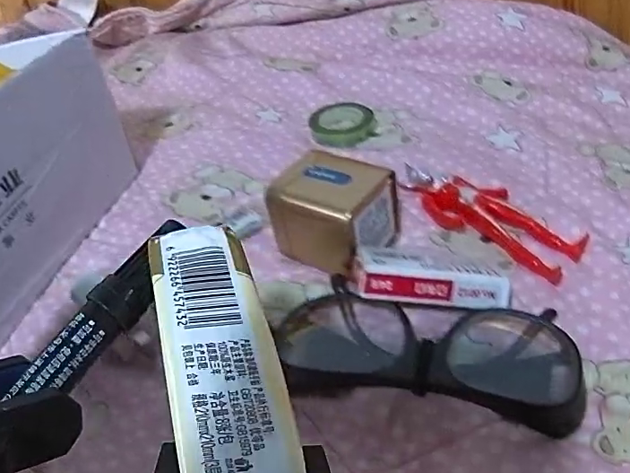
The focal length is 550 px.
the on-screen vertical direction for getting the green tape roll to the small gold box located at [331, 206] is down
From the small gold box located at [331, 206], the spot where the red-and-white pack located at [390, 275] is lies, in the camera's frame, 0.02 m to the right, 0.03 m down and 0.03 m back.
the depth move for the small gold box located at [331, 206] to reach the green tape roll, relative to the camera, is farther
